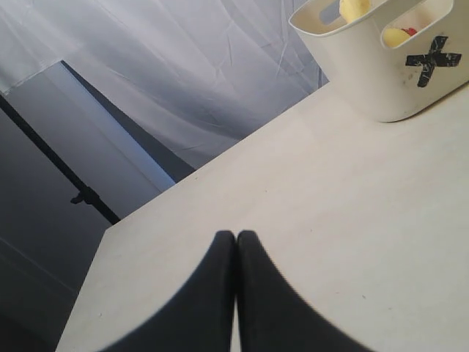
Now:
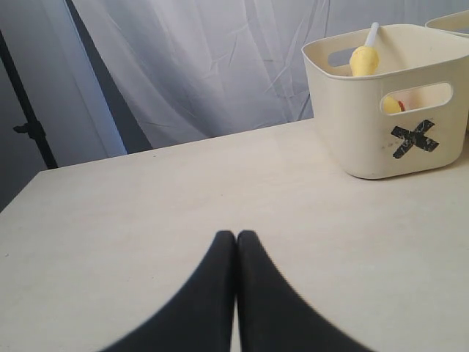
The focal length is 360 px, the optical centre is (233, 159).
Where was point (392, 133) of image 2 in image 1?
[407, 64]
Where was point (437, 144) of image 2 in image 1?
[459, 55]
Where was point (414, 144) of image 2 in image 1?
[435, 66]
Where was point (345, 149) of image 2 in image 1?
[367, 99]
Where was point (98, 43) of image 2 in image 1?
[111, 97]
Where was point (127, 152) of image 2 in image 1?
[175, 182]
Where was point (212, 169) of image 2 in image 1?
[249, 169]
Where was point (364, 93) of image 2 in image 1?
[360, 38]
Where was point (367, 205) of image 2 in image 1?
[410, 146]
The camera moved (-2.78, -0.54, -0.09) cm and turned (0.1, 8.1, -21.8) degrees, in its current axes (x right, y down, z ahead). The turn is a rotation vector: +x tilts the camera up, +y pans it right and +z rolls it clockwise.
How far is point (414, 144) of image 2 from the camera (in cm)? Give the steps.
Same point in image 1: (435, 66)
Lens distortion: small
Corrected for the turn = (435, 66) rotated by (-0.1, -8.1, 21.8) degrees = (392, 140)
Parallax in x = 392 - 414 = -22 px
Pixels from centre = 392 - 233 = 159 px
Depth = (focal length * move right - pixels from centre * move ahead) / parallax = (360 * (-2.78) - 159 * (-0.09)) / (-22) = (-1000.8 - (-14.31)) / (-22) = -986.49 / (-22) = 44.8 cm
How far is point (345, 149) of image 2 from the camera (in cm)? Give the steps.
Same point in image 1: (367, 99)
Lens distortion: small
Corrected for the turn = (367, 99) rotated by (-0.1, -8.1, 21.8) degrees = (324, 145)
Parallax in x = 324 - 345 = -21 px
Pixels from centre = 324 - 233 = 91 px
Depth = (focal length * move right - pixels from centre * move ahead) / parallax = (360 * (-2.78) - 91 * (-0.09)) / (-21) = (-1000.8 - (-8.19)) / (-21) = -992.61 / (-21) = 47.3 cm
